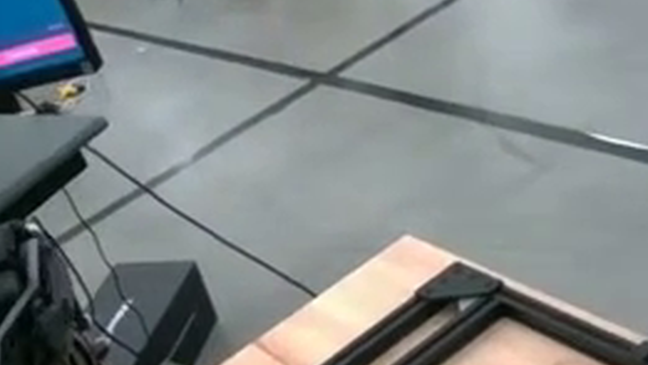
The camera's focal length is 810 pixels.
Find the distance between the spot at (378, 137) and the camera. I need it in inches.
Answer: 120.3
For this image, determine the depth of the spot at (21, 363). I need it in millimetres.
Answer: 329
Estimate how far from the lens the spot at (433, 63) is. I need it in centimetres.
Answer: 345.7
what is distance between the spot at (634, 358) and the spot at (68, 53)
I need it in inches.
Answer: 25.7
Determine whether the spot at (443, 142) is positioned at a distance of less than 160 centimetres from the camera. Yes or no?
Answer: no
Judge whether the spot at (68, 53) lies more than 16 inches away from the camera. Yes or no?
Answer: yes
